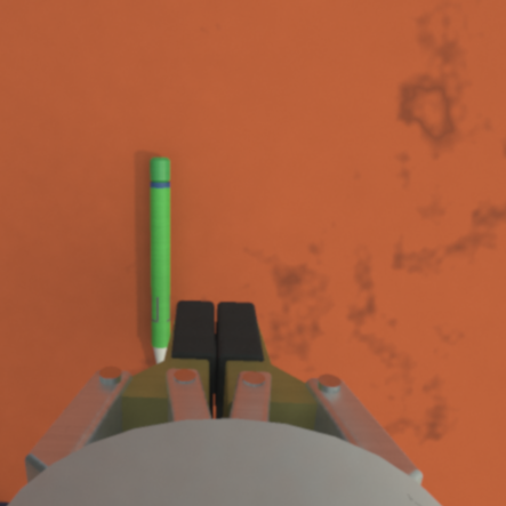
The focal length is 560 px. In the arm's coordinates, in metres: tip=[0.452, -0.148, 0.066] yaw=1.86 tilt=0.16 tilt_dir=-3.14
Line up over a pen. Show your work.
Pen: at (160, 254)
Going straight down, the gripper lands at: (200, 259)
Gap right in the picture ≈ -0.018 m
Gap up in the picture ≈ 0.004 m
Picture right, in the arm's axes = (cos(yaw), sin(yaw)) = (cos(1.86), sin(1.86)) = (-0.285, 0.958)
Picture up, in the arm's axes = (-sin(yaw), cos(yaw)) = (-0.958, -0.285)
Move = gap right × picture right + gap up × picture up = -0.018 × (-0.285, 0.958) + 0.004 × (-0.958, -0.285) = (0.001, -0.018) m
Target = tip + move = (0.452, -0.148) + (0.001, -0.018) = (0.453, -0.166) m
Length of the move = √(0.001² + (-0.018)²) = 0.018 m
Lined up before moving (within 0.02 m)? 0.018 < 0.02, so yes
